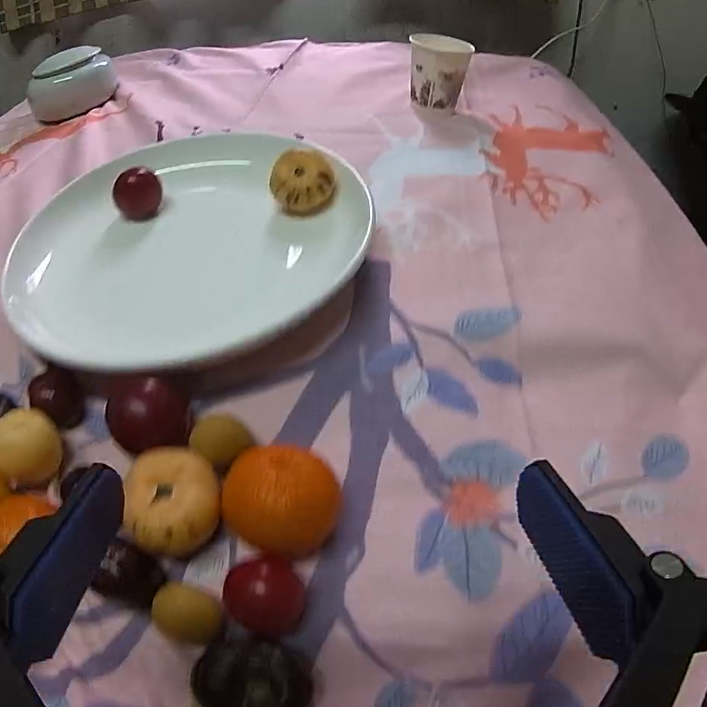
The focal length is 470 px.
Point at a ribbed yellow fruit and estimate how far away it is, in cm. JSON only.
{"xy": [304, 181], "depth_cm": 31.8}
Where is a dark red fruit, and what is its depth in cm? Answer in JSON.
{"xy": [138, 192], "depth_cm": 32.2}
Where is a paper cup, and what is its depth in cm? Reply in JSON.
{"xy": [438, 74], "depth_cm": 43.5}
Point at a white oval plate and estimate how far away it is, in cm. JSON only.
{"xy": [177, 299], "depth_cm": 28.0}
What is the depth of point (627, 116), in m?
1.012
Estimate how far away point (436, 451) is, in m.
0.212
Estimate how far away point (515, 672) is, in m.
0.135
